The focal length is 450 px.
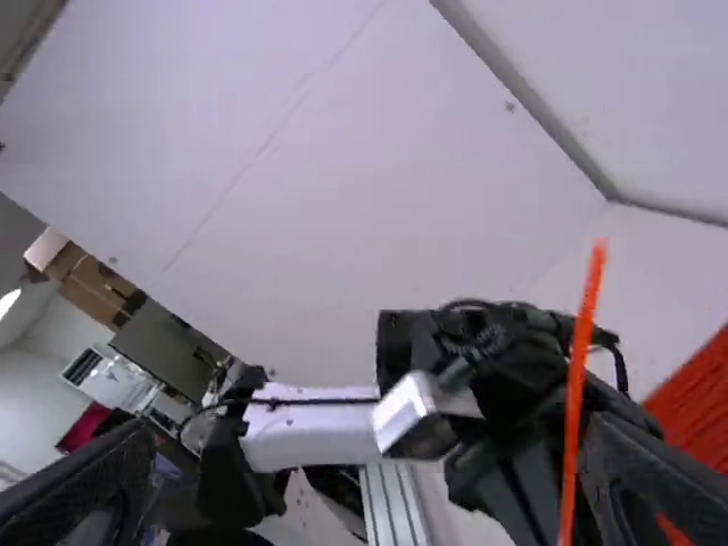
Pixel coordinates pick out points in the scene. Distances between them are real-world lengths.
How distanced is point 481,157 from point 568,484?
0.78 meters

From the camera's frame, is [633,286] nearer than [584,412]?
No

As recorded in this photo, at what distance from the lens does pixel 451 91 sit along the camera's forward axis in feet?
2.73

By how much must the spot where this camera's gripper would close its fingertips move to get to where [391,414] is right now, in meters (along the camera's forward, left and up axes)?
(0.117, -0.012, -0.030)

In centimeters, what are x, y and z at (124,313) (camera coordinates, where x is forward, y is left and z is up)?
(263.5, 143.1, -20.9)

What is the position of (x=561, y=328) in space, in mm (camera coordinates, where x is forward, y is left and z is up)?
(252, -111, -28)

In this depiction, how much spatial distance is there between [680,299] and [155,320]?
172.7 centimetres

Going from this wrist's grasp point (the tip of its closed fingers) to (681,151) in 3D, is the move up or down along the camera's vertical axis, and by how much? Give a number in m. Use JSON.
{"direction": "up", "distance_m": 0.221}

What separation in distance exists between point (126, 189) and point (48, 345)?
218.70 inches

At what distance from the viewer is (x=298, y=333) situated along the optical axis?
946 mm

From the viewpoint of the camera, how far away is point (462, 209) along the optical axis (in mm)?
905

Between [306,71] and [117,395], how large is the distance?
5.74 metres

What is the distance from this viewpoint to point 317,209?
0.87 metres

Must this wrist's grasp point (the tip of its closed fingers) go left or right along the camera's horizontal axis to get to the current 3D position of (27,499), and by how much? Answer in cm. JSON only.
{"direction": "left", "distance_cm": 4.8}

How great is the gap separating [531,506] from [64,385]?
20.602 feet

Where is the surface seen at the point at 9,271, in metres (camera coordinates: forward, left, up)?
(3.237, 2.609, 0.051)

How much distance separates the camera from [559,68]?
720 millimetres

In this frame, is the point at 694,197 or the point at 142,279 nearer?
the point at 694,197

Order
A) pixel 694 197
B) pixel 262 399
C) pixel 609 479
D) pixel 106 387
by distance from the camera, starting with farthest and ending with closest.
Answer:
1. pixel 106 387
2. pixel 694 197
3. pixel 262 399
4. pixel 609 479

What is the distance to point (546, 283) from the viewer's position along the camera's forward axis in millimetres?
927

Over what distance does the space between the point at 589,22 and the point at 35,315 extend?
607.6 cm

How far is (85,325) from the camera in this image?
5159 millimetres

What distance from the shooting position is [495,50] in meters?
0.82

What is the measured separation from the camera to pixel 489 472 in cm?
22.5

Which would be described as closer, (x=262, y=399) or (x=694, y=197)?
(x=262, y=399)

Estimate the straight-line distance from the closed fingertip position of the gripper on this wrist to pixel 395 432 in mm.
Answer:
118

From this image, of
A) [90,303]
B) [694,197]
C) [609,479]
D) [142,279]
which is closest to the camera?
[609,479]
